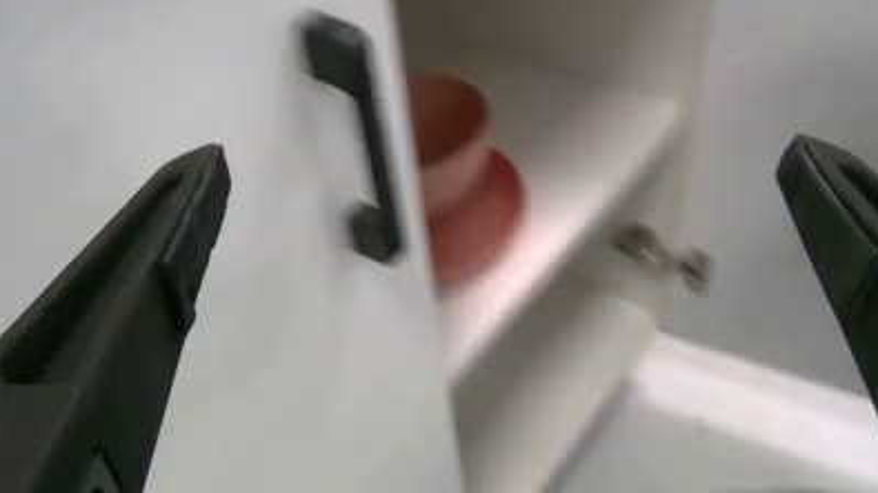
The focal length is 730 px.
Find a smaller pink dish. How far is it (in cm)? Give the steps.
Location: (472, 232)
Endpoints: (458, 206), (503, 249)
Size in the image = √((503 - 458)² + (249 - 206)²) = 62 px
Actual size ≈ 4.6 cm
Distance from the camera = focal length × actual size / size in the image = 730 × 4.6 / 62 = 54.2 cm
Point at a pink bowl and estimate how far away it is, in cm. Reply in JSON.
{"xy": [447, 107], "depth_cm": 56.5}
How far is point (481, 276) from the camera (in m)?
0.501
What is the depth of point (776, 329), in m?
0.733
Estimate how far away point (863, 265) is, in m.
0.104
